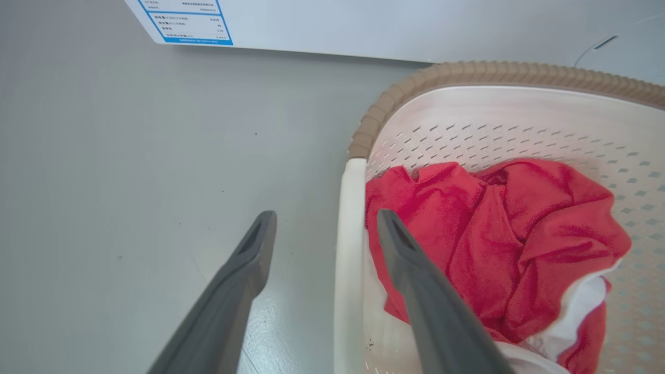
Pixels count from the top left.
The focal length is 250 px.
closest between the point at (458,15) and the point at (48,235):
point at (458,15)
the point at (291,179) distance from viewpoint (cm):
28.9
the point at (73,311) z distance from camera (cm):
24.1
